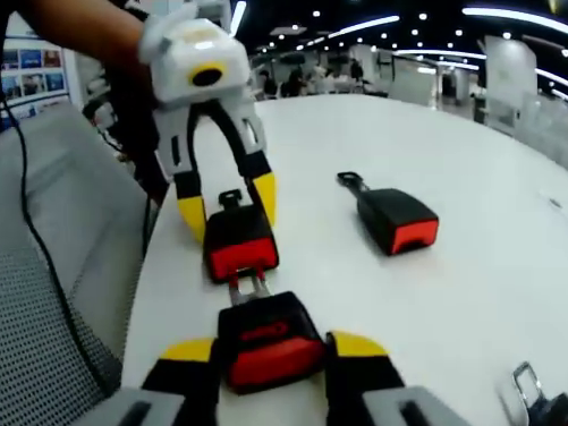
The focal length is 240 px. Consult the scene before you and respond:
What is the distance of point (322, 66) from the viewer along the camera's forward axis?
503.7 centimetres

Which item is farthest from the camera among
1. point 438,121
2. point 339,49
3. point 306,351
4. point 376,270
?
point 339,49

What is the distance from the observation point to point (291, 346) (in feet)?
0.317

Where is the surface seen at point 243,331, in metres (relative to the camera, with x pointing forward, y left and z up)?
(0.103, 0.019, -0.056)

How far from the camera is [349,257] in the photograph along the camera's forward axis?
17.9 cm

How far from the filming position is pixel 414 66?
426.3 cm

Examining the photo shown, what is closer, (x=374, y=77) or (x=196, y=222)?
(x=196, y=222)

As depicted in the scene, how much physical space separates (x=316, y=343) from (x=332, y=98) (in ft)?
4.444

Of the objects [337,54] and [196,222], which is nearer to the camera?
[196,222]

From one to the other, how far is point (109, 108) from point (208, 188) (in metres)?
0.891

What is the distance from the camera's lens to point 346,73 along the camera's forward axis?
4.944 meters

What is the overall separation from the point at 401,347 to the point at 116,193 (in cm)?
29.9

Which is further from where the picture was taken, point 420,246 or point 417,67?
point 417,67

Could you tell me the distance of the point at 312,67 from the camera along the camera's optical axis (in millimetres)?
5087

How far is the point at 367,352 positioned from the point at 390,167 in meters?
0.307

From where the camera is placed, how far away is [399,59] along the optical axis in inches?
171.40

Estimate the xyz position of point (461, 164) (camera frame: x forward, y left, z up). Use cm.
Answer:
(34.3, -32.5, 9.4)

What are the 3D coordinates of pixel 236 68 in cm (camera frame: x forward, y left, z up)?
(11.9, 2.6, 8.5)

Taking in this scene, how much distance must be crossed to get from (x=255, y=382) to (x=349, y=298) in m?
0.082

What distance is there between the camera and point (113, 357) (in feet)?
0.386

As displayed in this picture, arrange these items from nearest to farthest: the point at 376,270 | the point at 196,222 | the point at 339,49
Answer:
the point at 376,270 < the point at 196,222 < the point at 339,49

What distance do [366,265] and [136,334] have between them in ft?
0.571

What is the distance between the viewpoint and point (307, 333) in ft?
0.335
